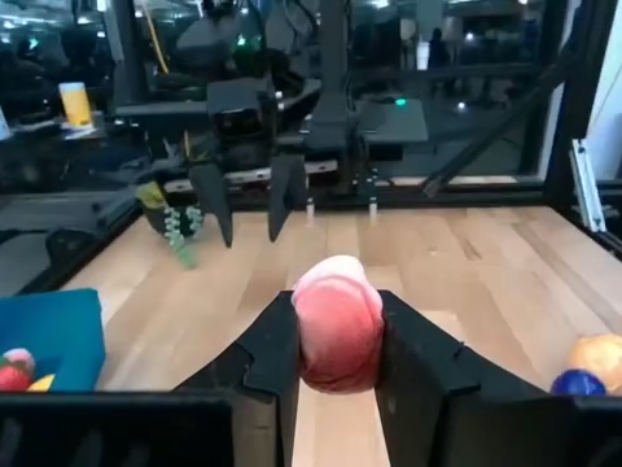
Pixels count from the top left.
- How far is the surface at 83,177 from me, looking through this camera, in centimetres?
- around 334.6 cm
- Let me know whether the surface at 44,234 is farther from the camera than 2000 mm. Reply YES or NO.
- YES
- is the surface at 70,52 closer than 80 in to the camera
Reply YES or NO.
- NO
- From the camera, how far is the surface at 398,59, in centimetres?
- around 310.8 cm
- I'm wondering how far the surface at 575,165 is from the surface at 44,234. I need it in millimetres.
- around 3103 mm
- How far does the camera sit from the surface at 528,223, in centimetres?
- around 65.1 cm
